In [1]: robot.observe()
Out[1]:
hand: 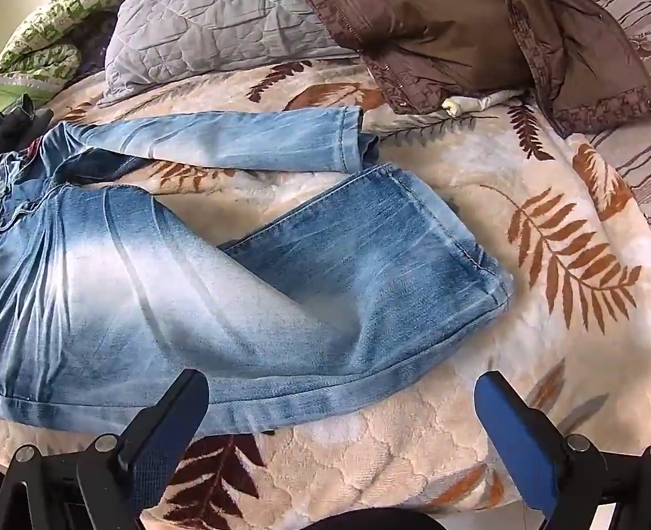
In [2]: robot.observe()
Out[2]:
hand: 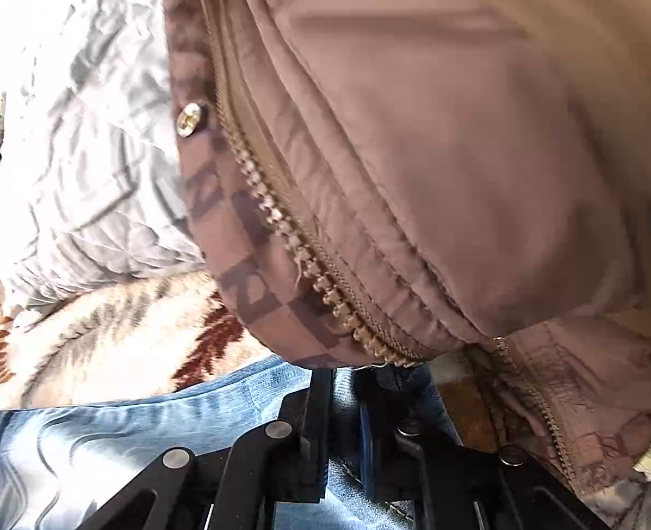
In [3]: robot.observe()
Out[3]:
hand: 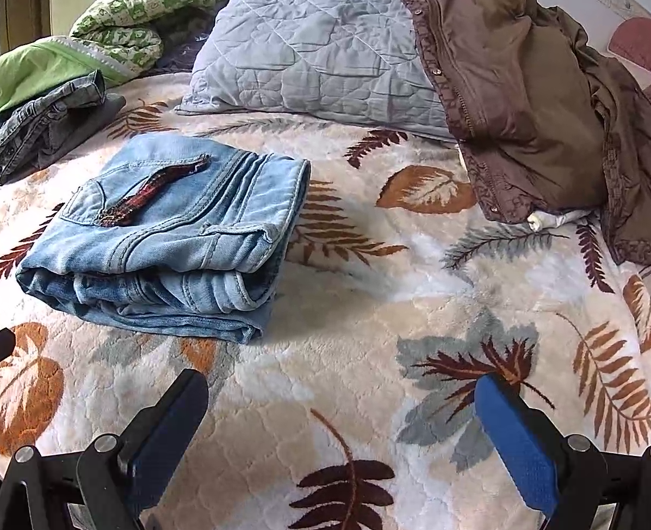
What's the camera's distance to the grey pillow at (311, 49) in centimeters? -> 43.8
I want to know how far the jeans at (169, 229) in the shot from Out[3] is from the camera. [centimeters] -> 21.4
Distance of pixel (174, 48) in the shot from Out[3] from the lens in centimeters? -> 60.2
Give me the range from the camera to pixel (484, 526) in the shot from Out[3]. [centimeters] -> 15.7
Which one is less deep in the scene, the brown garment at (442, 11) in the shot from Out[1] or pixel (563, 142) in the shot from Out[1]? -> brown garment at (442, 11) in the shot from Out[1]
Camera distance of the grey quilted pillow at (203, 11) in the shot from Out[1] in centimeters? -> 39.0
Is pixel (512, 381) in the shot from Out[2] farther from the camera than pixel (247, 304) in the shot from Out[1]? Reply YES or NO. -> NO
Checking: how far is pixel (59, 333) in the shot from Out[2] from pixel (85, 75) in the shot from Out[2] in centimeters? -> 23.5
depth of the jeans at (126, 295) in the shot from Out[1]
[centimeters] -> 20.4
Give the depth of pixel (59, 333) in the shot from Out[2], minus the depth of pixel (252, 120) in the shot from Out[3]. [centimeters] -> -24.9
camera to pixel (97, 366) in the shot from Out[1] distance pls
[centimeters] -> 18.8
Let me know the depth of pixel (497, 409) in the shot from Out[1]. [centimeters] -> 8.4
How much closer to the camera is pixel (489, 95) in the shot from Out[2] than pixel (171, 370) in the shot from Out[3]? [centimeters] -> 16.7
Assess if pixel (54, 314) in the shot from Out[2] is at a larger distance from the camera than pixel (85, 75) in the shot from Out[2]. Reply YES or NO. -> YES
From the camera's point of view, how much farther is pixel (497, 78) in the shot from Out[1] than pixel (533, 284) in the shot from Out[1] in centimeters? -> 13.0
